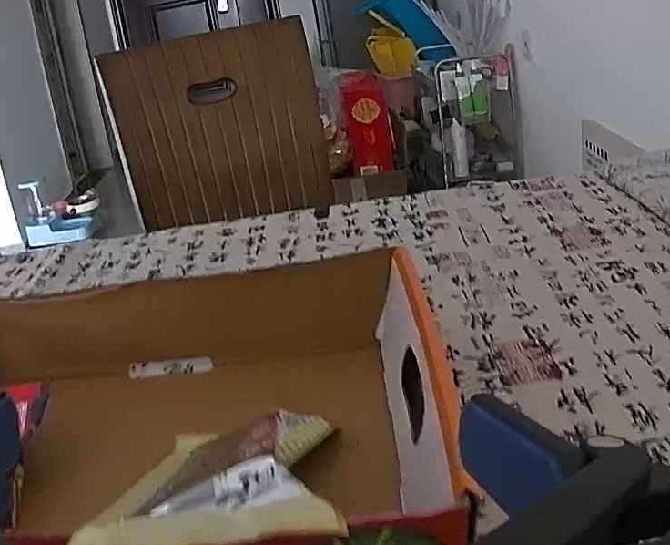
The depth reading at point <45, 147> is 3.15 m.
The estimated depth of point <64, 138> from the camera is 3.46 m.
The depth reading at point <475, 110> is 1.93 m.
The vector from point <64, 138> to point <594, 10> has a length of 2.97 m.
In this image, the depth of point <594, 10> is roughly 1.32 m.
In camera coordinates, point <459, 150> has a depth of 2.08 m.
